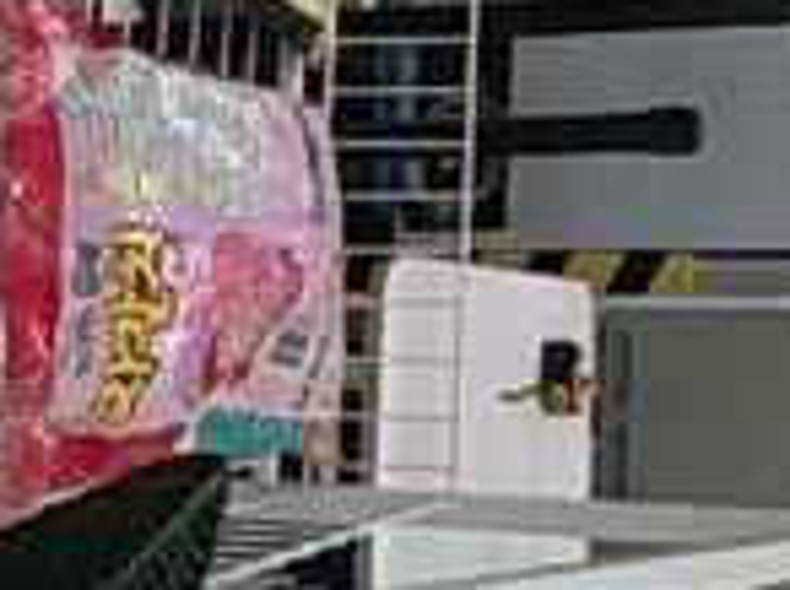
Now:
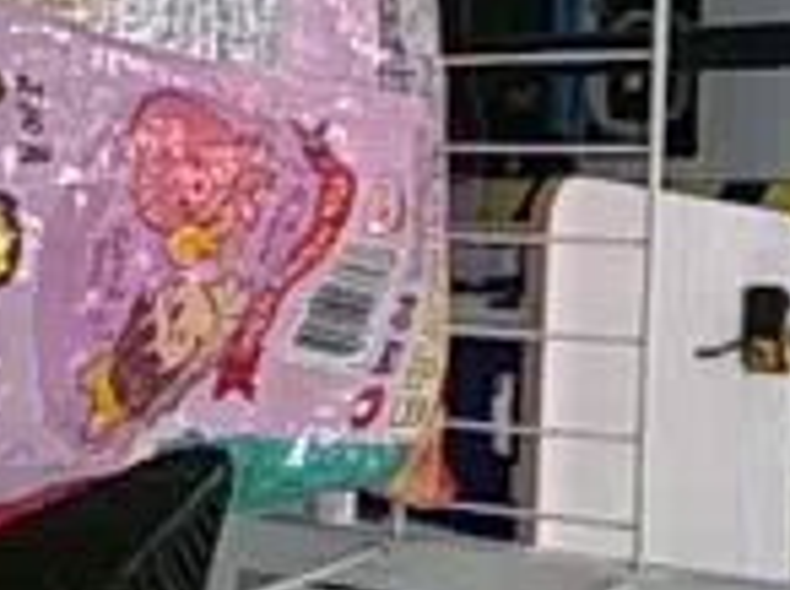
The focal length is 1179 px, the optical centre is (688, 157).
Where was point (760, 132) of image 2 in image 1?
[562, 209]
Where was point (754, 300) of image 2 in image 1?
[550, 352]
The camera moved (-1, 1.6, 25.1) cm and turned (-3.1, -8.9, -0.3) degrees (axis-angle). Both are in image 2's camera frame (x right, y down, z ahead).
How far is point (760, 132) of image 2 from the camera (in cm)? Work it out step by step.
In image 1: (562, 209)
Lens distortion: small
Corrected for the turn = (562, 209) rotated by (3.1, 8.9, 0.3) degrees = (746, 145)
Shift in x = 746 - 760 = -14 px
Pixels from centre = 746 - 688 = 58 px
Depth = (focal length * move right - pixels from centre * move ahead) / shift = (1179 * (-1) - 58 * 25.1) / (-14) = (-1179 - 1455.8) / (-14) = -2634.8 / (-14) = 188.2 cm
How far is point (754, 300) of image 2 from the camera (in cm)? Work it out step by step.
In image 1: (550, 352)
Lens distortion: small
Corrected for the turn = (550, 352) rotated by (3.1, 8.9, 0.3) degrees = (733, 286)
Shift in x = 733 - 754 = -21 px
Pixels from centre = 733 - 688 = 45 px
Depth = (focal length * move right - pixels from centre * move ahead) / shift = (1179 * (-1) - 45 * 25.1) / (-21) = (-1179 - 1129.5) / (-21) = -2308.5 / (-21) = 109.9 cm
